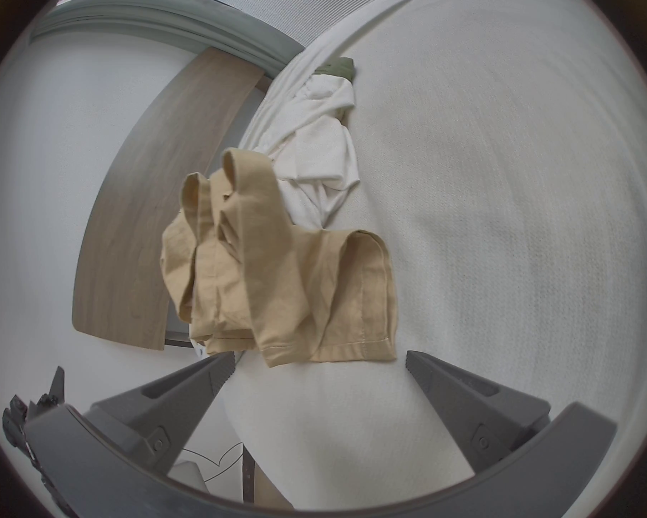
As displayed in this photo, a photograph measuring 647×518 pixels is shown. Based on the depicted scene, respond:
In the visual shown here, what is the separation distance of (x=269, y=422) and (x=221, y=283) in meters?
0.164

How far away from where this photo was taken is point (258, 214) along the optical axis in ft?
0.322

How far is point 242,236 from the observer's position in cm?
9.6

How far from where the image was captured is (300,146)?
172 mm

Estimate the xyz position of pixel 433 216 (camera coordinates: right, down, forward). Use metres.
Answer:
(0.068, -0.026, 0.102)

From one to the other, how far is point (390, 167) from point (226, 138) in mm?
920

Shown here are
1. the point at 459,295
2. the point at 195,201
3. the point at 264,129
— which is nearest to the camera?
the point at 459,295

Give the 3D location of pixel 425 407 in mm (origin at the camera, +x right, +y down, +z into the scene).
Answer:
(56, 80, 75)

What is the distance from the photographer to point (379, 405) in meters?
0.093

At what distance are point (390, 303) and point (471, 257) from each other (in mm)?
54

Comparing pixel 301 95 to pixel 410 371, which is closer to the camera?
pixel 410 371

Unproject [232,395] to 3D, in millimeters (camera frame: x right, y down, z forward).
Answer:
(-147, 220, 236)

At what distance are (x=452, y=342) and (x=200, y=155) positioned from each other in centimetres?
90.9

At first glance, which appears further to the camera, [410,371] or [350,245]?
[350,245]

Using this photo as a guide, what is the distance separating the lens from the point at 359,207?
150 millimetres

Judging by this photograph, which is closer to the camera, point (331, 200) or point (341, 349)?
point (341, 349)

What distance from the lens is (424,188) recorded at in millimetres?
110

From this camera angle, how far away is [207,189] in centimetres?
14.8

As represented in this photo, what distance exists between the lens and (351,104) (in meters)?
0.175

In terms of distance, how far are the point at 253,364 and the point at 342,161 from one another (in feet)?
0.825

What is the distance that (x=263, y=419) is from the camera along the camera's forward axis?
16.7cm

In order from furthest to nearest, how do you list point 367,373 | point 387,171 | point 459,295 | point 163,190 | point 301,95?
point 163,190 → point 301,95 → point 387,171 → point 367,373 → point 459,295

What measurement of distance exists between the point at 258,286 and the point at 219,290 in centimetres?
5.9
